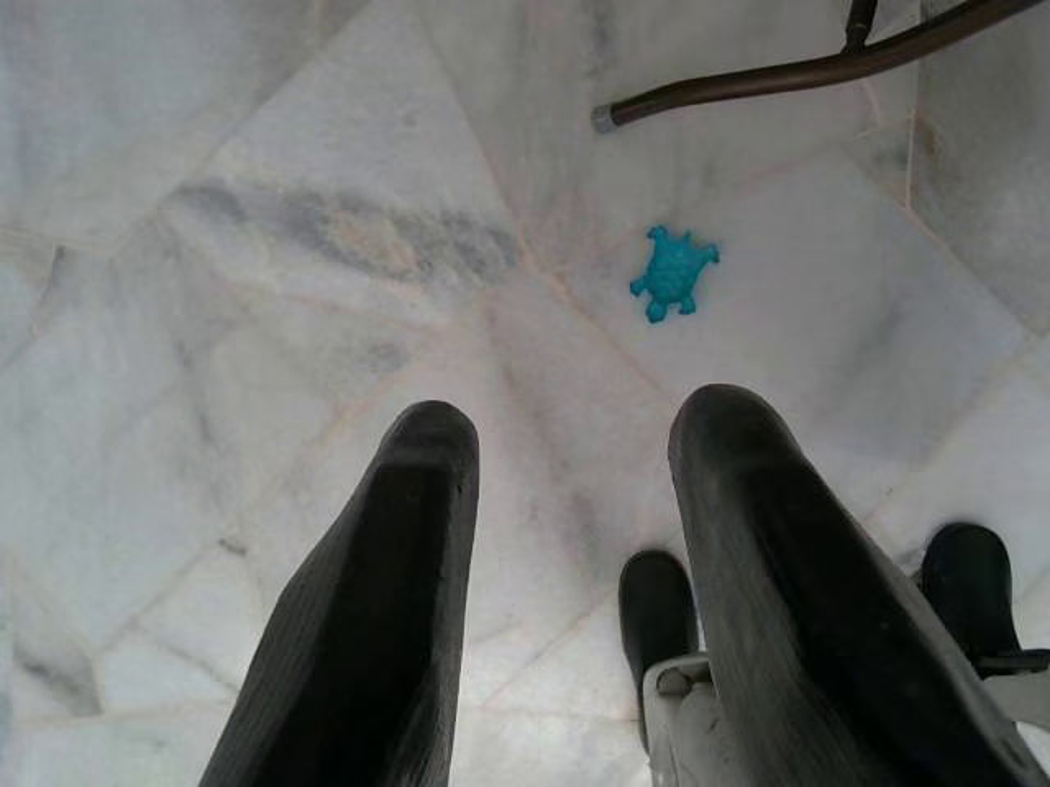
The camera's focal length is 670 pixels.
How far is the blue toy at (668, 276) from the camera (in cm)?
65.6
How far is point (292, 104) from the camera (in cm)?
73.2
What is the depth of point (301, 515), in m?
0.687
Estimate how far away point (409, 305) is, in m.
0.686
